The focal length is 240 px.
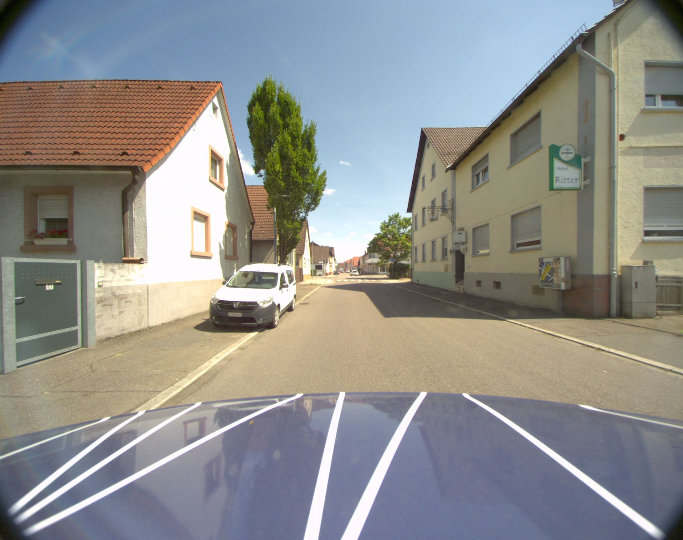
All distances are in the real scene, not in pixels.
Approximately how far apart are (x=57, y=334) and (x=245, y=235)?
862cm

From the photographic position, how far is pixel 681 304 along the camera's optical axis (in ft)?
21.9

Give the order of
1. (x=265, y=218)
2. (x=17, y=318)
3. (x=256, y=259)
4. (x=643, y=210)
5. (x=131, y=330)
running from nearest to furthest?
(x=17, y=318), (x=131, y=330), (x=643, y=210), (x=256, y=259), (x=265, y=218)

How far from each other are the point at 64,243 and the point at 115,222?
139cm

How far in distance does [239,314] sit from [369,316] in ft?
14.2

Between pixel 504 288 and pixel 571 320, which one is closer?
pixel 571 320

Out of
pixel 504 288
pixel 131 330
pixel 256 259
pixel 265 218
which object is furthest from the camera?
pixel 265 218

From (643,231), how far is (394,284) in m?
18.3

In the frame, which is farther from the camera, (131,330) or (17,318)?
(131,330)

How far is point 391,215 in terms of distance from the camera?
40180mm

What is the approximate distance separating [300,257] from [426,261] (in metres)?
16.6

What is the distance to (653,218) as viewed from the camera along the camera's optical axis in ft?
22.4

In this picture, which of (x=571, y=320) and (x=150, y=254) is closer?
(x=150, y=254)

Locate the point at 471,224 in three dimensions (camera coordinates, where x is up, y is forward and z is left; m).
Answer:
(2.76, 13.69, -7.32)

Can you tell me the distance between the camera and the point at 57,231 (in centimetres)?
630

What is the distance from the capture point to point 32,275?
391 cm

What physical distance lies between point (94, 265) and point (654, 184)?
15043mm

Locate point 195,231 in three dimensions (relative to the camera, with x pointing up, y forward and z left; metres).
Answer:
(1.45, 8.42, 5.15)

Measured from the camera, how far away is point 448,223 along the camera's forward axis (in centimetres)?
1680

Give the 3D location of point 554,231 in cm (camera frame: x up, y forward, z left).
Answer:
(141, 815, -718)

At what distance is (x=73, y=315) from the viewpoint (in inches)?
179

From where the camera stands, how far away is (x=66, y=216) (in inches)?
233

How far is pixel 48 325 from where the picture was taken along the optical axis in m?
4.11
